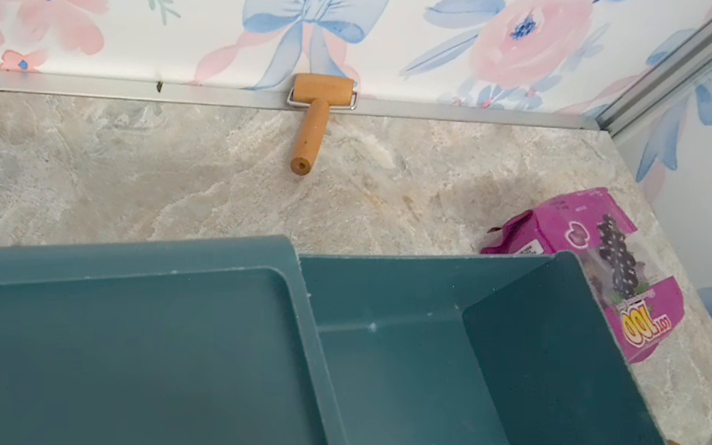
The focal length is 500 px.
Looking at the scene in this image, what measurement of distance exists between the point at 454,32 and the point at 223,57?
9.83 inches

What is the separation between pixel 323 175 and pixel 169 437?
40.0 cm

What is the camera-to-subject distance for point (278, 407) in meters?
0.13

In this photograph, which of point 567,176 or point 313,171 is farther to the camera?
point 567,176

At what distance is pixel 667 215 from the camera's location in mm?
793

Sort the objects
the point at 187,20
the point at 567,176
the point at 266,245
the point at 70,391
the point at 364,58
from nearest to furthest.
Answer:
1. the point at 70,391
2. the point at 266,245
3. the point at 187,20
4. the point at 364,58
5. the point at 567,176

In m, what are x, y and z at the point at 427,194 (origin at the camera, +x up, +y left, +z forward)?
(0.023, -0.066, 0.560)

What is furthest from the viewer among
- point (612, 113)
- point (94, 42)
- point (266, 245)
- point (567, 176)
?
point (612, 113)

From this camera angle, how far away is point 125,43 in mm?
443

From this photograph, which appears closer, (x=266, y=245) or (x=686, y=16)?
(x=266, y=245)

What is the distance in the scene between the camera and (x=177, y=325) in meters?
0.13

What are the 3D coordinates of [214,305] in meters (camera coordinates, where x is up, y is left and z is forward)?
(-0.022, 0.040, 0.138)

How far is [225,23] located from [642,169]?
61.5cm

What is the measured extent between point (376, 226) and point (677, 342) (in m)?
0.36

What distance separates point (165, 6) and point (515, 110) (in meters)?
0.46

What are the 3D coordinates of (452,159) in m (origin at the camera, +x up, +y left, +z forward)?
(0.060, -0.097, 0.610)

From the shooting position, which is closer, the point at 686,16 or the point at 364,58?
the point at 364,58

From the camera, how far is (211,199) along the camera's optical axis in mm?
424

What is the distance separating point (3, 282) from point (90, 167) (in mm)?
304

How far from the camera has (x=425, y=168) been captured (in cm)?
58.0

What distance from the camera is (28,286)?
0.11 metres

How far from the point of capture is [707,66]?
2.525 feet

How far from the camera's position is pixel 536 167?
676mm
